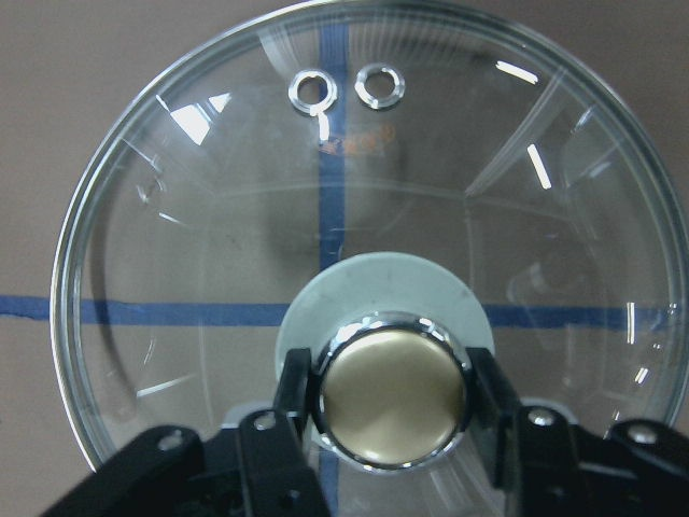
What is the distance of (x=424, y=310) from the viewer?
0.147 metres

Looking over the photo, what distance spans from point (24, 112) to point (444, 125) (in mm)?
161

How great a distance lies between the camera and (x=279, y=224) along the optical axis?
0.201 meters

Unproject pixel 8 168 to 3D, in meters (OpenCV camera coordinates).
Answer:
(-0.136, -0.035, 0.197)

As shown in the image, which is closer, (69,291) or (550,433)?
(550,433)

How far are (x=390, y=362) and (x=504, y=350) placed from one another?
9.8 centimetres

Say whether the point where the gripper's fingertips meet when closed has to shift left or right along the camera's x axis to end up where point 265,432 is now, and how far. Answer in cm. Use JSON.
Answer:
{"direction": "left", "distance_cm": 3.0}

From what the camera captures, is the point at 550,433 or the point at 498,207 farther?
the point at 498,207

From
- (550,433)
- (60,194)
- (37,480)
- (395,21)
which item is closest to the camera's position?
(550,433)

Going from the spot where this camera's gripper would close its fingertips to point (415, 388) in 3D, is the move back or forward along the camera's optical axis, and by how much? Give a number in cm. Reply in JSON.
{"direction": "back", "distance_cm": 3.1}

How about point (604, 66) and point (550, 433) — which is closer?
point (550, 433)

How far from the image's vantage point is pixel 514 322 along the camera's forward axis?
20.7 centimetres

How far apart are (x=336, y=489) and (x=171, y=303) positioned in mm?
114

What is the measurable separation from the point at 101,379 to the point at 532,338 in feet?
0.582

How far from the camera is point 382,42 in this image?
0.593 feet

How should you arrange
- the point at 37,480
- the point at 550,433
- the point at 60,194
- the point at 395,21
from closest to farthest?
the point at 550,433 < the point at 395,21 < the point at 60,194 < the point at 37,480

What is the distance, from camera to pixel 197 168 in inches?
7.60

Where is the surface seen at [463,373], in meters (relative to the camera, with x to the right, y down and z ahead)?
(0.029, 0.031, 0.134)

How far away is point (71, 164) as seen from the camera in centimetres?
19.7

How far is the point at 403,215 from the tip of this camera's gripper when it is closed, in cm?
6.7

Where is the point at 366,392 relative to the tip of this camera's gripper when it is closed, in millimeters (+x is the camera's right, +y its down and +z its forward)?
(-8, -4, -31)

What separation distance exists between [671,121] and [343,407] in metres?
0.169

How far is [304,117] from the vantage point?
0.616 ft

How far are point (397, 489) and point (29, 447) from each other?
16.8 cm

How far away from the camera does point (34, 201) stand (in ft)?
0.659

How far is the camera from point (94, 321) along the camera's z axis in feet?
0.669

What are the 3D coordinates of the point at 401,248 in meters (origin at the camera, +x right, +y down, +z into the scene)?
(0.019, -0.003, 0.199)
